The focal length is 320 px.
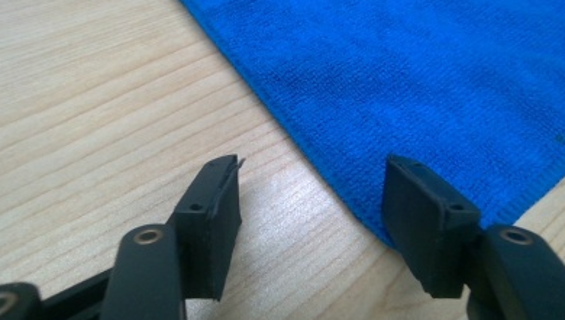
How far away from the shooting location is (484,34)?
15.1 centimetres

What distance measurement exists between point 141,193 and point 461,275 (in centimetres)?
10.1

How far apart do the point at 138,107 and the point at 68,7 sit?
0.076m

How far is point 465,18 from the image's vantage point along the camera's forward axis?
0.155 m

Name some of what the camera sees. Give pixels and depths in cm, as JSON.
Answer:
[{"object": "cloth", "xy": [435, 76], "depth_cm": 13.8}]

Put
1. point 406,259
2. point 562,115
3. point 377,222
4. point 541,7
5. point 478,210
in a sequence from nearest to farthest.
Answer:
point 478,210 → point 406,259 → point 377,222 → point 562,115 → point 541,7

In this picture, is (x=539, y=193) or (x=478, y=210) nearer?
(x=478, y=210)

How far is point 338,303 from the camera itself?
9.8 centimetres

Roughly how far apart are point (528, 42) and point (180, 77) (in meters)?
0.164

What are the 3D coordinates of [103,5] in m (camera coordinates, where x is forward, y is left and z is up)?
(0.156, 0.090, 0.078)

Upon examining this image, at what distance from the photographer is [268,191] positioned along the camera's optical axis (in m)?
0.114

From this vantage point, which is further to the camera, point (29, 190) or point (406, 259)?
point (29, 190)

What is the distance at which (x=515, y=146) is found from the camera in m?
0.126

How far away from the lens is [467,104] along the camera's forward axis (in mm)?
133

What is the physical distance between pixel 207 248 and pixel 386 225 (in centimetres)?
6.5

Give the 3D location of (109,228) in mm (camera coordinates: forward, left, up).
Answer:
(106, 59, -23)

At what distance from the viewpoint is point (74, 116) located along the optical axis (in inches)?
4.95

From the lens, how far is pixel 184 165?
11.7cm
